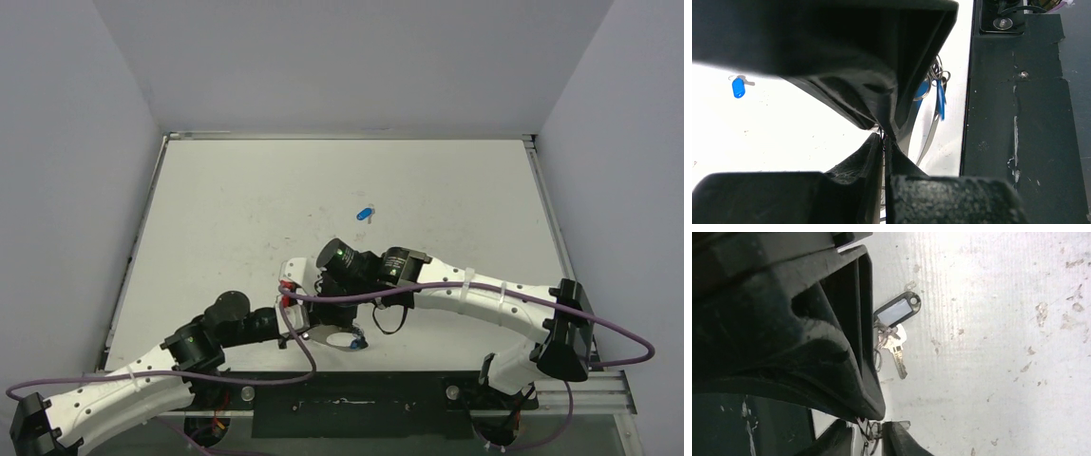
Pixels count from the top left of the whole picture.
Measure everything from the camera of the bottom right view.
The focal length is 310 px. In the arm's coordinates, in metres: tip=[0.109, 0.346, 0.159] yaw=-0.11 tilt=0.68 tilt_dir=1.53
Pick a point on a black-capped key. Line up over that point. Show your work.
Black-capped key: pixel (895, 308)
Spot straight below the gripper: (865, 424)
Error right in the picture ~ 0.017 m
Error up in the picture ~ 0.062 m
Picture right, in the arm's axes = (cos(yaw), sin(yaw)) = (cos(-0.11), sin(-0.11)) = (0.994, -0.110)
Picture up, in the arm's axes = (-sin(yaw), cos(yaw)) = (0.110, 0.994)
Move = error right * picture right + error up * picture up = 0.017 * (0.994, -0.110) + 0.062 * (0.110, 0.994) = (0.024, 0.060) m
Goal = tip + move = (0.109, 0.346) + (0.024, 0.060) = (0.133, 0.406) m
Distance to move = sqrt(0.024**2 + 0.060**2) = 0.065 m
Lined up before moving (within 0.02 m)? 0.065 >= 0.02, so no
